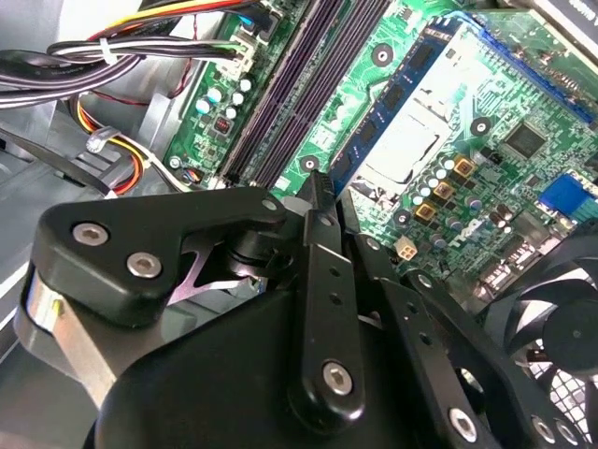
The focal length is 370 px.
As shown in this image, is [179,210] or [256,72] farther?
[256,72]

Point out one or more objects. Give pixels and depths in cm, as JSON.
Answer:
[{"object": "black fan", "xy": [560, 318], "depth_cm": 18.5}]

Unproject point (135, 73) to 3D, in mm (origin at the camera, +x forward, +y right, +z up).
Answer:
(224, -99, 91)

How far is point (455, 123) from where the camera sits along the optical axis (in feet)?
0.721

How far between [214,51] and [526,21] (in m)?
0.128

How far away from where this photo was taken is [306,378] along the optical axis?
6.1 centimetres

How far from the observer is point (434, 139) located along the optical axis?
220 millimetres

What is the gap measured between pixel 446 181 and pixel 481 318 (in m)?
0.088

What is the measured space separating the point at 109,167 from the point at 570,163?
27.8 cm

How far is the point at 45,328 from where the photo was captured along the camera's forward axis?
77mm

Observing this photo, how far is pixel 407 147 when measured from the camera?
0.730 ft

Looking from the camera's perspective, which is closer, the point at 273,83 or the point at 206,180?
the point at 273,83

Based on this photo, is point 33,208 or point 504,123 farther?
point 504,123

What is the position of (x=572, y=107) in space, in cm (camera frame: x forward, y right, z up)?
(20.5, 15.4, 6.4)

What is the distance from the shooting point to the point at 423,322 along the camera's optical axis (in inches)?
3.52

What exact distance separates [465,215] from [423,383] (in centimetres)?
20.7

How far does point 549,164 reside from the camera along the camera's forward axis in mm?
233

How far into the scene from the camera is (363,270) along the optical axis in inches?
4.35
